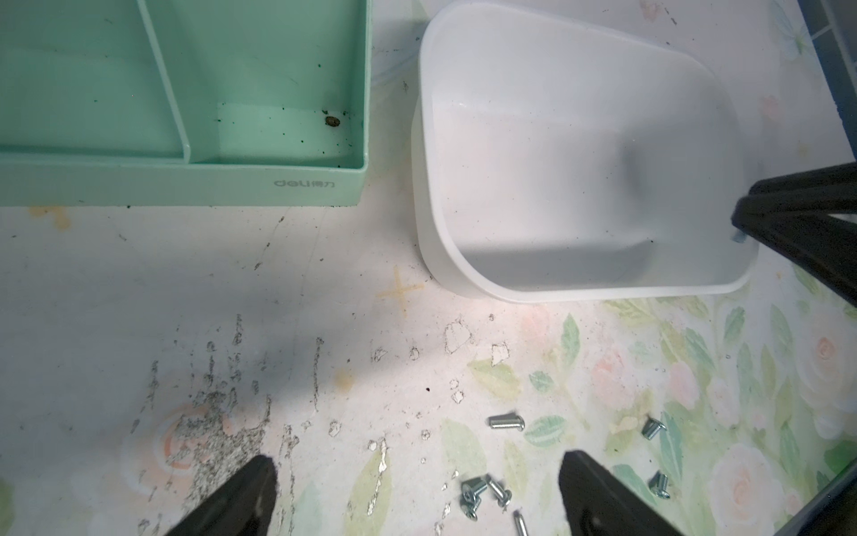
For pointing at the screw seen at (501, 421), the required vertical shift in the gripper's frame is down.
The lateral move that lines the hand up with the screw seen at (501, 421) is 5.6 cm right.
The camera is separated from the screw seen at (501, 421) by 20.6 cm.
